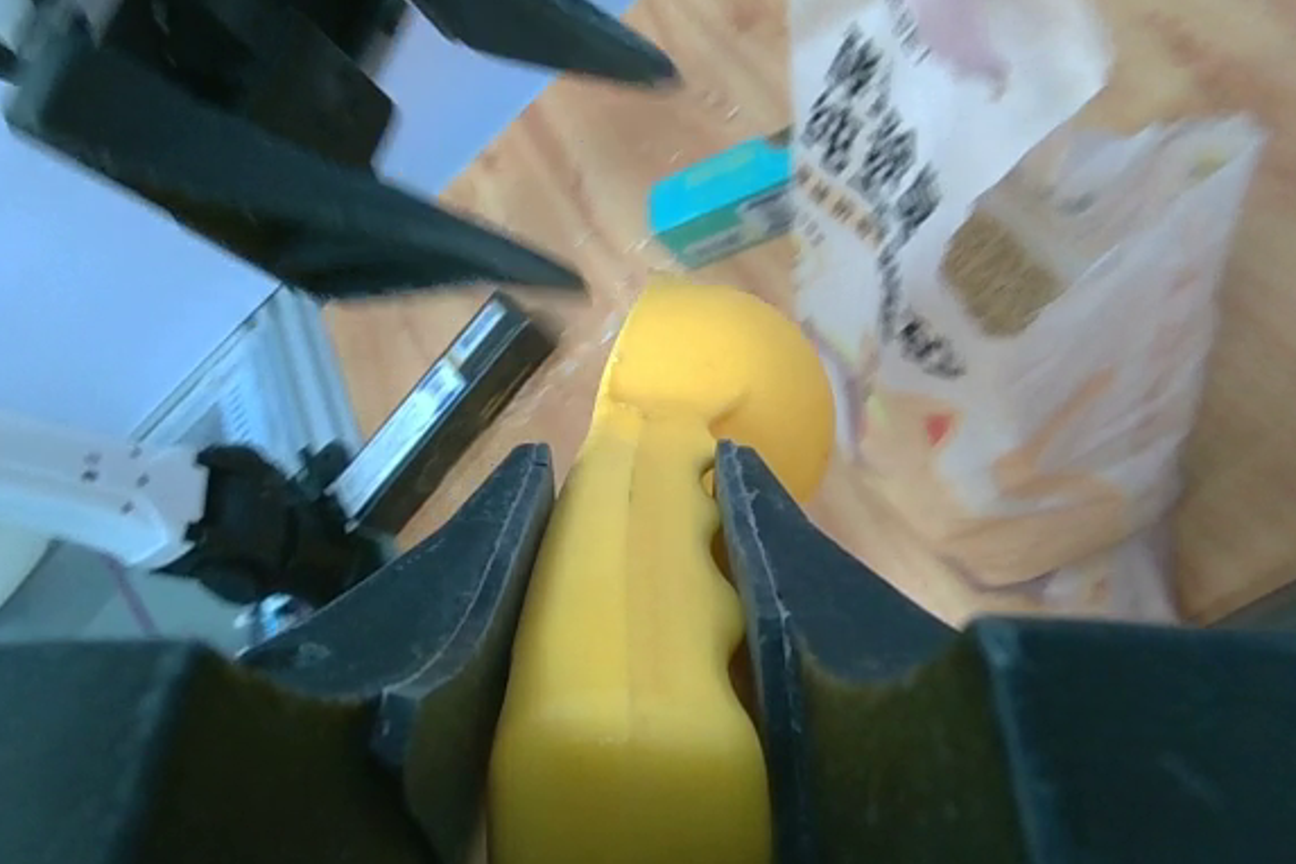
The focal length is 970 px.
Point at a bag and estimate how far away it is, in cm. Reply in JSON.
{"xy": [1014, 234], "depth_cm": 28.2}
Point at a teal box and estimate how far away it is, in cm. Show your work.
Position in the image: (720, 209)
Edge pixels: (710, 158), (745, 247)
Apparent span = √((745 - 710)² + (247 - 158)²) = 96 px
Real span ≈ 5.8 cm
Distance = focal length × real span / apparent span = 970 × 5.8 / 96 = 58.6 cm
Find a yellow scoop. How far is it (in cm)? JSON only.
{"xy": [627, 758], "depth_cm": 8.0}
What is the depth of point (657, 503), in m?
0.12
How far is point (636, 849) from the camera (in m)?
0.08
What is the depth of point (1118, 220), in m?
0.28
